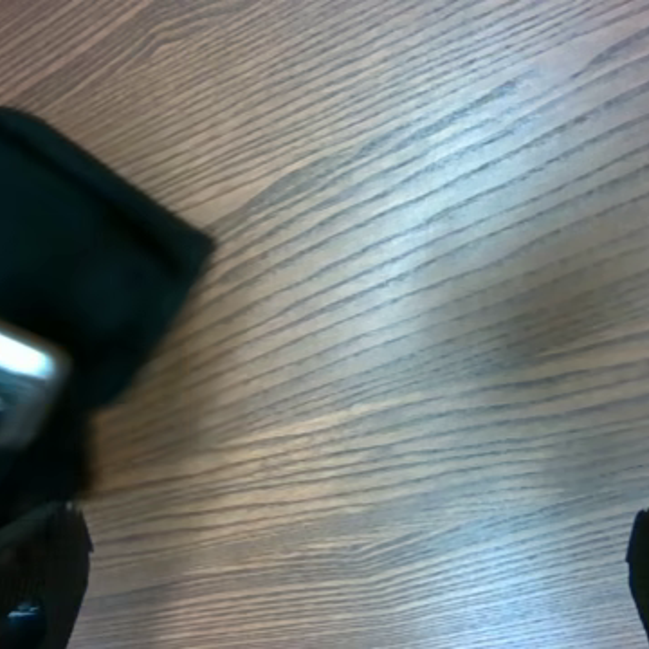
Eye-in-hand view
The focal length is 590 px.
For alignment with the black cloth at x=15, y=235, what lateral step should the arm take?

left: 18.1 centimetres

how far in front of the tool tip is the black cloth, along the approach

22.4 centimetres

